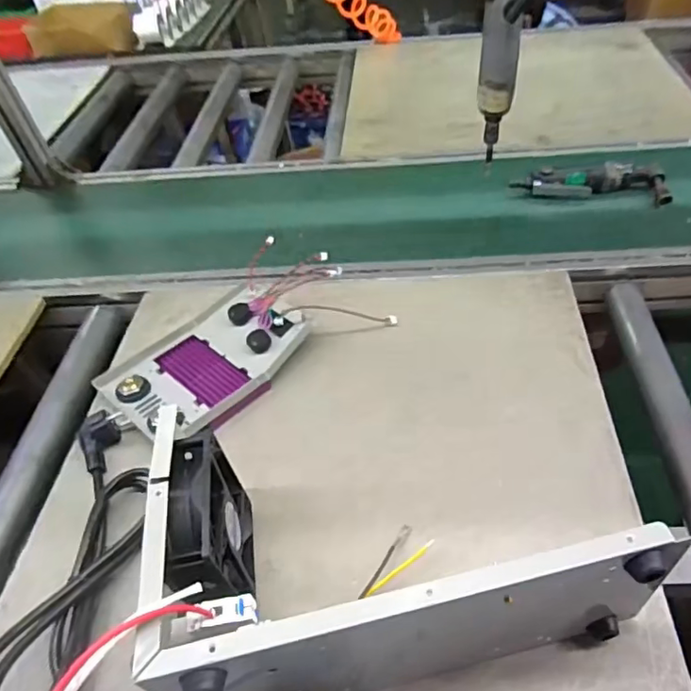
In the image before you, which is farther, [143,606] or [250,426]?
[250,426]

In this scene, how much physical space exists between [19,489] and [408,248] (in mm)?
615

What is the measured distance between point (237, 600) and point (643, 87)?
1.329 m

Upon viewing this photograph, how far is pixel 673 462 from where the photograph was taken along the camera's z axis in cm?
53.6

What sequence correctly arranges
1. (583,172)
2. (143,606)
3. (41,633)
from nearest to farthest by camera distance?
1. (143,606)
2. (41,633)
3. (583,172)

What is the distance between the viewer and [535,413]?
0.566 meters

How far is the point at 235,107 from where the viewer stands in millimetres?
2268

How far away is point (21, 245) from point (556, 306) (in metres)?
0.914

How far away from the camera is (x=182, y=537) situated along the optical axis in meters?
0.383

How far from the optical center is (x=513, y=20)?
0.589 m

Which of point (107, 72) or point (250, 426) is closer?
point (250, 426)

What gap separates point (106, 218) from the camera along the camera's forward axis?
1136mm

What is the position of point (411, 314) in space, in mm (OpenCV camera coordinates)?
(90, -33, 712)

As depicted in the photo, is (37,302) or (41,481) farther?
(37,302)

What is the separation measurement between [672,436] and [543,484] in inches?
6.81

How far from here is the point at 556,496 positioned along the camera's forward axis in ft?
1.610

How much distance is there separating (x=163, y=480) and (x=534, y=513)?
0.330 meters

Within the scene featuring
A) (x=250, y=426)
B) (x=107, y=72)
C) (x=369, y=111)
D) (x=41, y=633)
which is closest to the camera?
(x=41, y=633)

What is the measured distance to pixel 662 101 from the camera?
116.9 centimetres

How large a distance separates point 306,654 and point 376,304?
441 millimetres

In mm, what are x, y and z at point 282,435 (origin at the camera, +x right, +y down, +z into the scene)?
(-68, 107, 612)

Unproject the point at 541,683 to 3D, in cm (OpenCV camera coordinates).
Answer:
(15.6, 26.8, 37.3)

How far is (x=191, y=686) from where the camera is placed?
292 mm
